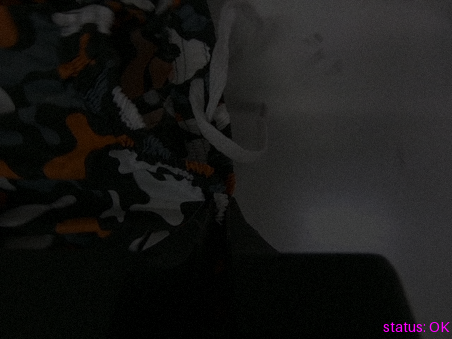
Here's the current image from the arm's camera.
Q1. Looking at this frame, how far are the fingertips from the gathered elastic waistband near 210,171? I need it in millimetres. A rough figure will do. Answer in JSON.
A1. {"estimate_mm": 21}

